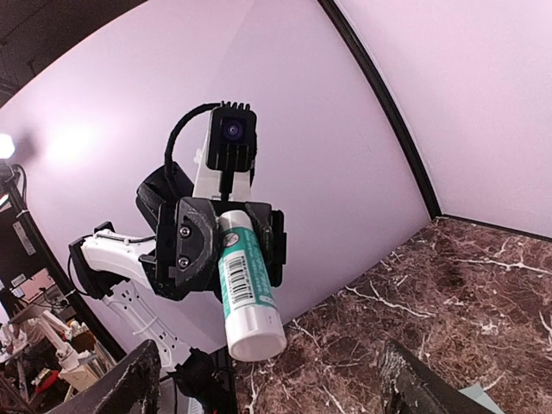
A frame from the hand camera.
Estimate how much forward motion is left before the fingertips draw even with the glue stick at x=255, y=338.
0.4 inches.
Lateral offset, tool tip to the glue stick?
0.2 inches to the left.
